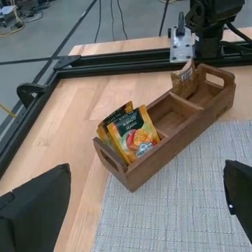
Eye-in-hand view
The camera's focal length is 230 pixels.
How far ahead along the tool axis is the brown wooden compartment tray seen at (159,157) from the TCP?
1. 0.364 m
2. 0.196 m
2
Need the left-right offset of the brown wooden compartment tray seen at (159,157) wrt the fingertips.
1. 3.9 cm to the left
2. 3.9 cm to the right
2
